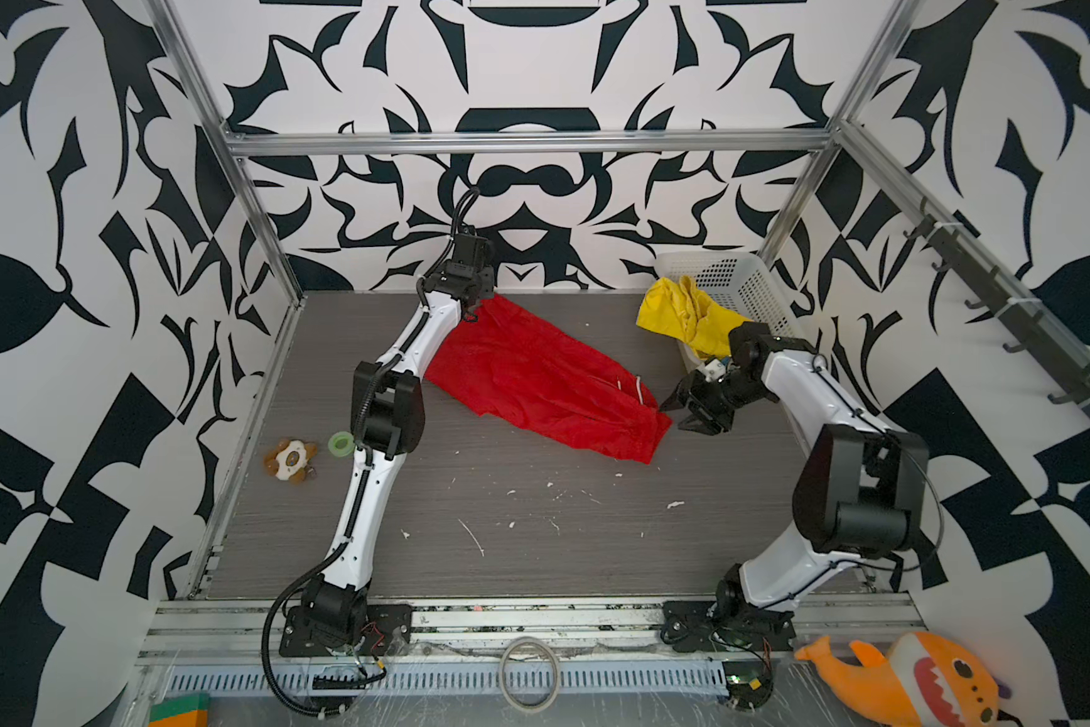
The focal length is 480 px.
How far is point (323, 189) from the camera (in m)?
1.058
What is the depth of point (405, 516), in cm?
87.7
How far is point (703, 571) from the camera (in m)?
0.811
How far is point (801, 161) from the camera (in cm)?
101.6
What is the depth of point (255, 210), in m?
1.060
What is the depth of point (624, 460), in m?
0.914
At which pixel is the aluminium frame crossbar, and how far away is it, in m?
(819, 142), 0.960 m
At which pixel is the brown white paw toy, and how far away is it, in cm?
(292, 459), 91.2 cm
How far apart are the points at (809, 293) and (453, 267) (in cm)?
78.9
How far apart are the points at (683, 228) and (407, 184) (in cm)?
66.0
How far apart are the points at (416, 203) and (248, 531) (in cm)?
74.8
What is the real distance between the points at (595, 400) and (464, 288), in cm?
37.4
